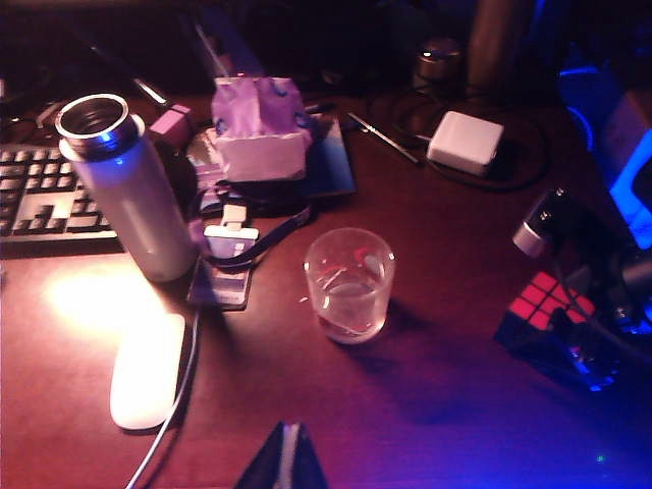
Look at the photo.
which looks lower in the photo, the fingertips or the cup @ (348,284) the fingertips
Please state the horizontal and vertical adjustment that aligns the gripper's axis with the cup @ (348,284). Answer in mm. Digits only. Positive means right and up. +21, -188
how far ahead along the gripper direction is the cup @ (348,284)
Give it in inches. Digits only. 13.2
